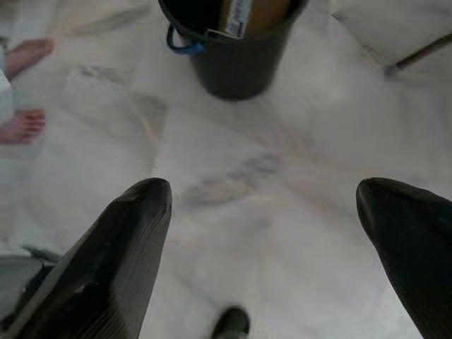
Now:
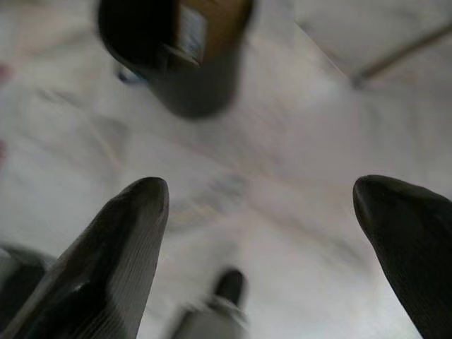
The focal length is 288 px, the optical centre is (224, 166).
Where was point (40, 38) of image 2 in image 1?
[84, 16]
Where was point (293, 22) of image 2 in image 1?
[330, 13]
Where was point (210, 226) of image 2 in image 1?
[244, 201]
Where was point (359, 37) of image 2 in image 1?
[393, 30]
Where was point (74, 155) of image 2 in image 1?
[111, 128]
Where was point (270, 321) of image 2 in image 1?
[300, 295]
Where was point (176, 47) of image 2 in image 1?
[220, 29]
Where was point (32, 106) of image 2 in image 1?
[73, 80]
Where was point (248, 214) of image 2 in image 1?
[282, 191]
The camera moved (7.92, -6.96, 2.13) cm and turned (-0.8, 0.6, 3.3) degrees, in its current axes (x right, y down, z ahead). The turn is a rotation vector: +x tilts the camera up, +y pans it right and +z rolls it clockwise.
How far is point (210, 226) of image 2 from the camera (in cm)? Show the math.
Match in image 1: (244, 201)
Lens distortion: small
Without the rotation = (244, 201) rotated by (0.8, -0.6, -3.3) degrees = (243, 196)
Disparity in x = 243 − 210 = 33 px
Pixels from centre = 243 − 224 = 19 px
Depth = (focal length × move right − pixels from centre × move ahead) / disparity = (288 × 7.92 − 19 × 2.13) / 33 = (2280.96 − 40.47) / 33 = 2240.49 / 33 = 67.9 cm
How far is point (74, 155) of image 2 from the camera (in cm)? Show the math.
Match in image 1: (111, 128)
Lens distortion: small
Without the rotation = (111, 128) rotated by (0.8, -0.6, -3.3) degrees = (105, 130)
Disparity in x = 105 − 74 = 31 px
Pixels from centre = 105 − 224 = -119 px
Depth = (focal length × move right − pixels from centre × move ahead) / disparity = (288 × 7.92 − (-119) × 2.13) / 31 = (2280.96 − (-253.47)) / 31 = 2534.43 / 31 = 81.8 cm
